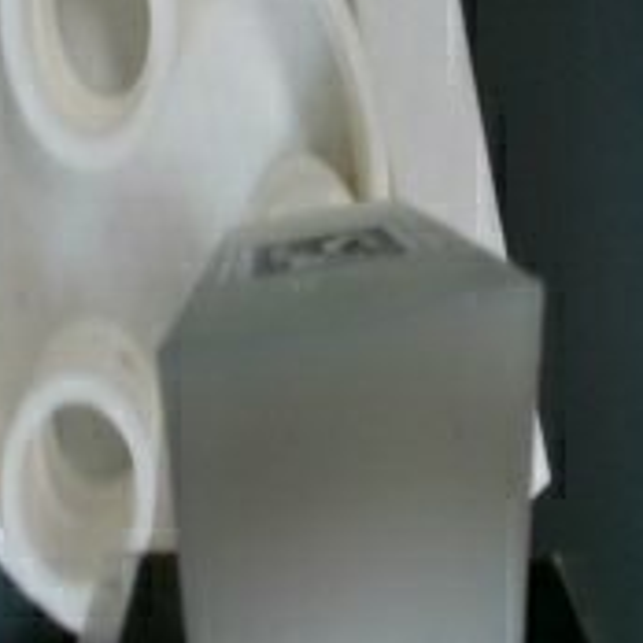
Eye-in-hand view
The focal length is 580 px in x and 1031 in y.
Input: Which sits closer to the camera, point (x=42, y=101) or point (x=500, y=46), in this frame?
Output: Point (x=42, y=101)
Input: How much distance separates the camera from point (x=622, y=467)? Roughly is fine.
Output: About 7 inches
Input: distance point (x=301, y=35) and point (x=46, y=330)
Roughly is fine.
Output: About 3 inches
